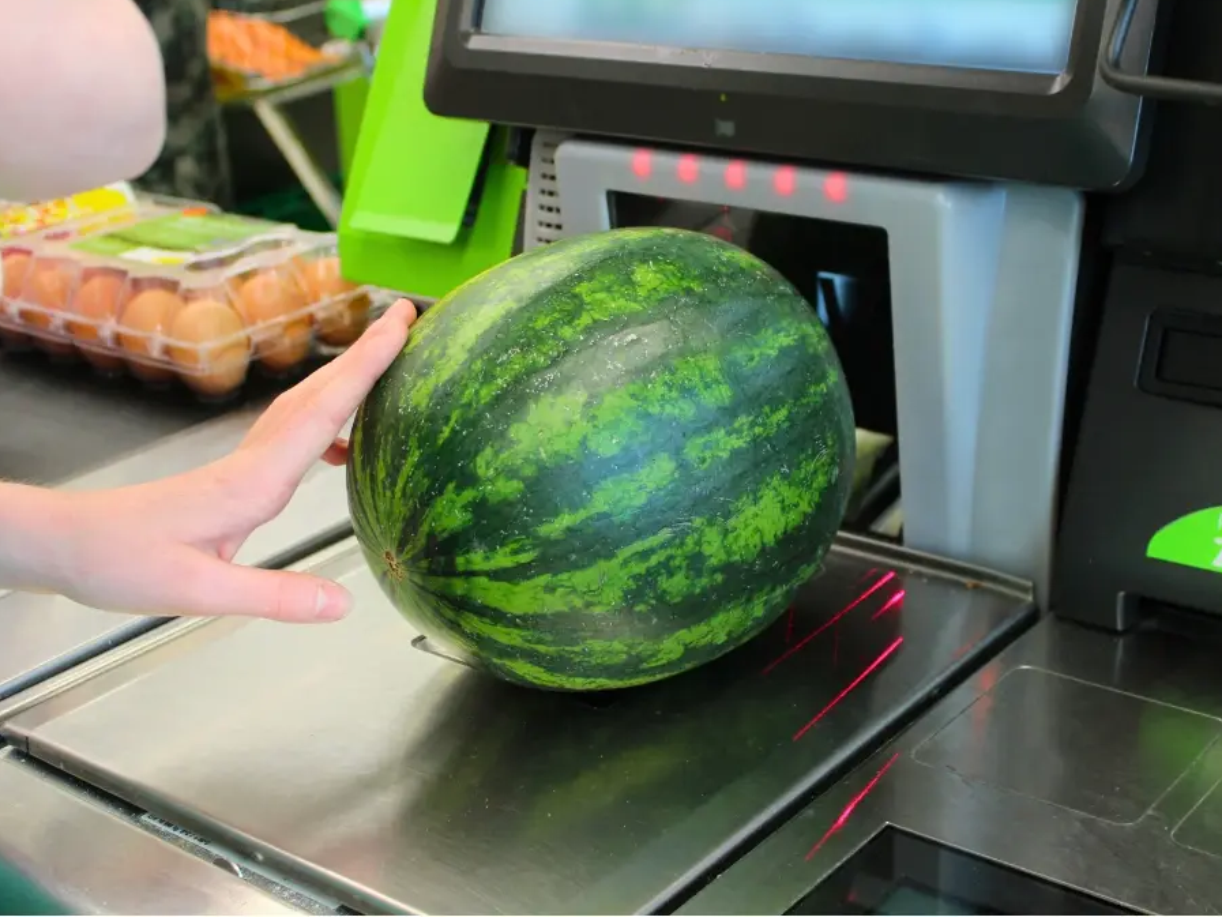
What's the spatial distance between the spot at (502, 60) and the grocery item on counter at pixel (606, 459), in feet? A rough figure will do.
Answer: 1
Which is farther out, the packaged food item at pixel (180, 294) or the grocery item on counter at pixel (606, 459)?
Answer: packaged food item
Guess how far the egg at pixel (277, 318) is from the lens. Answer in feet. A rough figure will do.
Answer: 5
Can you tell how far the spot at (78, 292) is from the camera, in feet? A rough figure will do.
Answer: 5
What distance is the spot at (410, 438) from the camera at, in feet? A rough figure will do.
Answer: 3
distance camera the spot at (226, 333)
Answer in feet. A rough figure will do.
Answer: 5
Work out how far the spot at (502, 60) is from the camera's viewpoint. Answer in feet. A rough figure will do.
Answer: 4
